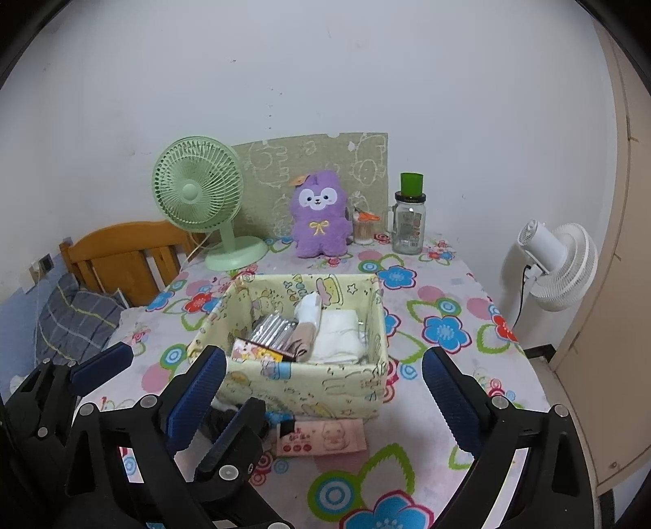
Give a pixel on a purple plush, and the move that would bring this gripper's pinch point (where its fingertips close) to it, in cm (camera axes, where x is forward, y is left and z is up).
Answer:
(321, 216), offset (42.7, 0.6, 17.8)

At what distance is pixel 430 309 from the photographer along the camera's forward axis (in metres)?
0.39

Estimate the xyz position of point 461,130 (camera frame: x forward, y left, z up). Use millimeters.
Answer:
(514, -371, 401)

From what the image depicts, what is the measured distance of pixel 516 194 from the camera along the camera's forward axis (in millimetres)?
580

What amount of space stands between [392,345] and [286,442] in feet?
0.64

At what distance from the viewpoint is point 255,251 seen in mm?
610

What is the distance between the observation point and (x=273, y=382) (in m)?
0.21

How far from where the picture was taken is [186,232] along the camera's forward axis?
674 millimetres

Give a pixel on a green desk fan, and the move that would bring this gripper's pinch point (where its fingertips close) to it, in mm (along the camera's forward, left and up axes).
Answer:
(199,195), offset (302, 246, 201)

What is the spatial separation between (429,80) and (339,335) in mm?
654

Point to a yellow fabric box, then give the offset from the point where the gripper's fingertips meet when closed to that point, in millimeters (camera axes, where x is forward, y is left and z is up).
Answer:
[309, 386], offset (81, 14, -60)

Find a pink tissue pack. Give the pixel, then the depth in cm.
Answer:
[321,438], 22.1 cm

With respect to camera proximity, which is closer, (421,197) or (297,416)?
(297,416)

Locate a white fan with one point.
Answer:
[561, 264]

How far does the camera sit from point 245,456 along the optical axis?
74 mm

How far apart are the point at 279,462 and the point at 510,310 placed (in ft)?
3.28

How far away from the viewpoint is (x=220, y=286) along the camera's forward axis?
1.670ft

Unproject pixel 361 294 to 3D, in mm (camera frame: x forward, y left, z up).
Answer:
(328, -50, -20)

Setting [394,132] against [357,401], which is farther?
[394,132]

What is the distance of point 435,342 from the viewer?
1.078ft

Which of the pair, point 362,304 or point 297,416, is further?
point 362,304

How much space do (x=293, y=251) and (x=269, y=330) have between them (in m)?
0.35
